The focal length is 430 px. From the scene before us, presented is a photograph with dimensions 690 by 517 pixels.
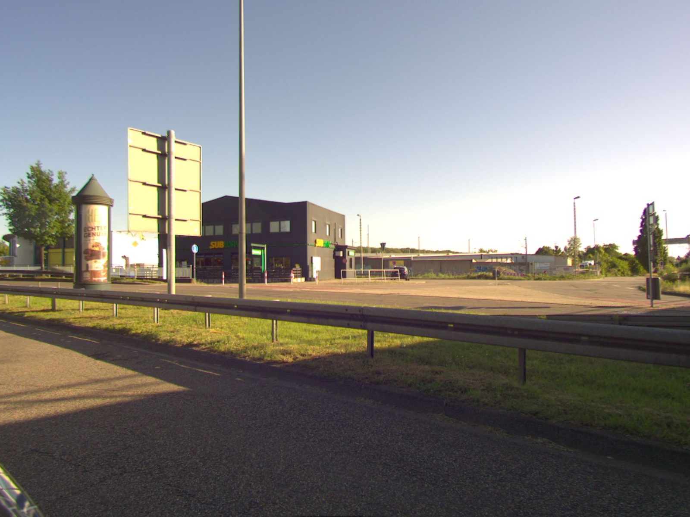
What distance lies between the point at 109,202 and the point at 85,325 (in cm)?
1144

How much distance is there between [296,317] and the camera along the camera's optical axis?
629 cm

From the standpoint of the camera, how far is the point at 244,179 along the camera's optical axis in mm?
11506

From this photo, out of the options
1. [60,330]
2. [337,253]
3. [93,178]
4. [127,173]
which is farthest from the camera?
[337,253]

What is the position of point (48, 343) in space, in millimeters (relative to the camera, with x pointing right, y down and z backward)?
(-6074, 1692, -8682)

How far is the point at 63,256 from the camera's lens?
57.1 m

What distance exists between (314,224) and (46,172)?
24092mm

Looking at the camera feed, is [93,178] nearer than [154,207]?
No

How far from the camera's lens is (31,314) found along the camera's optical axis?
1270cm

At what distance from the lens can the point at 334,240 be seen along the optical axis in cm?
4646

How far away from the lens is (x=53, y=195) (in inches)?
1465

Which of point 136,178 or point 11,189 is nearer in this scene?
point 136,178

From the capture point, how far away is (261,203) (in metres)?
41.8

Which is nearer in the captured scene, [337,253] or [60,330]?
[60,330]

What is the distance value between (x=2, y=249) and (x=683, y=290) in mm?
88854

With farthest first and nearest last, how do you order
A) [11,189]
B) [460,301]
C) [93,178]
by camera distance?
[11,189]
[93,178]
[460,301]

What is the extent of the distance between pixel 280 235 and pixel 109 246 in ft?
72.0

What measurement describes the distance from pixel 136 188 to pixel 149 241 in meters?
52.1

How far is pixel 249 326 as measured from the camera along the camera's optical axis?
943cm

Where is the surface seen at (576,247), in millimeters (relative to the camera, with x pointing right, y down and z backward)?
(29066, -1399, -54762)

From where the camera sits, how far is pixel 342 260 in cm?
4706

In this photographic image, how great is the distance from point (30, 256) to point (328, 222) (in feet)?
143

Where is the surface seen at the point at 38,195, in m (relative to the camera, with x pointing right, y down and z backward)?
(-26.16, -5.18, -36.05)
